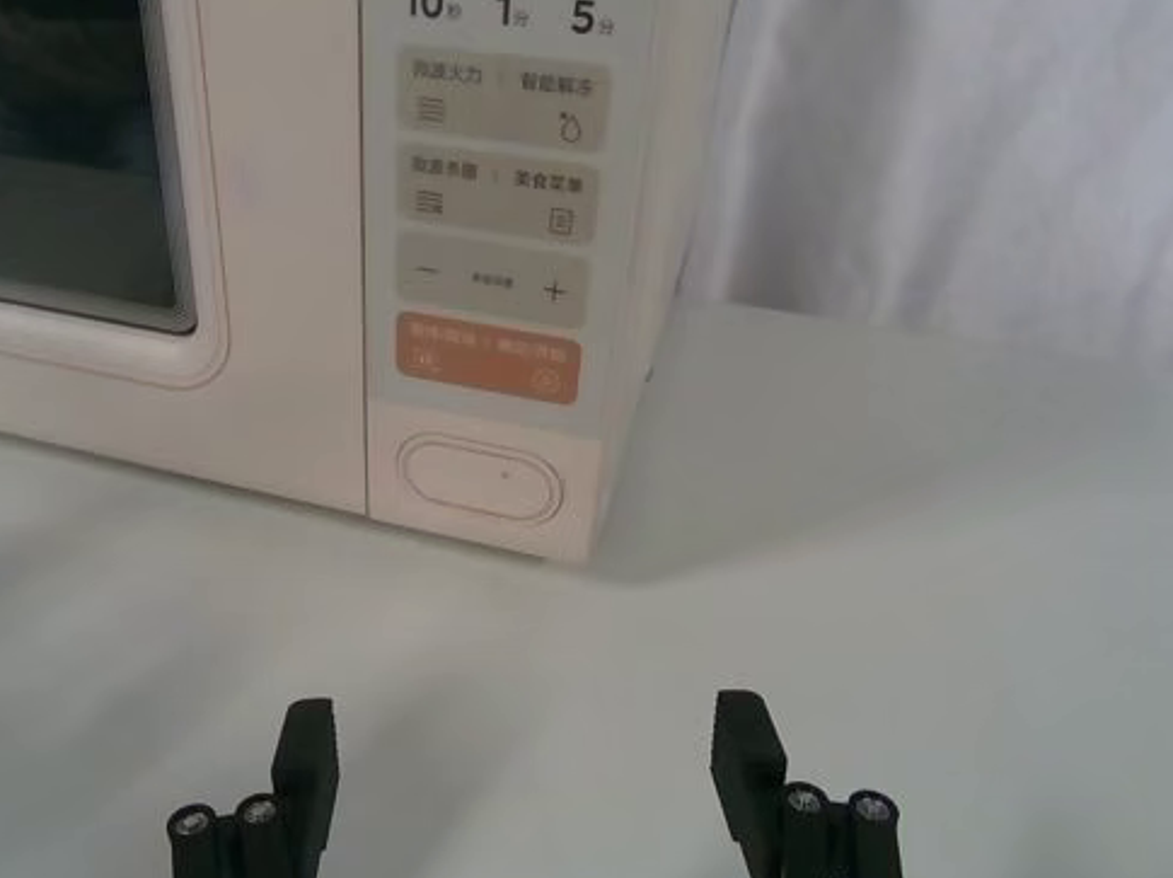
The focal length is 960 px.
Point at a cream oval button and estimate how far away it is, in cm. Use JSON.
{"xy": [467, 475], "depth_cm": 32.1}
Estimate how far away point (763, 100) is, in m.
0.560
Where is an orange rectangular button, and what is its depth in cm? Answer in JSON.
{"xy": [446, 351], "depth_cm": 29.8}
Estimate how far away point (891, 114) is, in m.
0.545
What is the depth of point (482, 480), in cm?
32.1
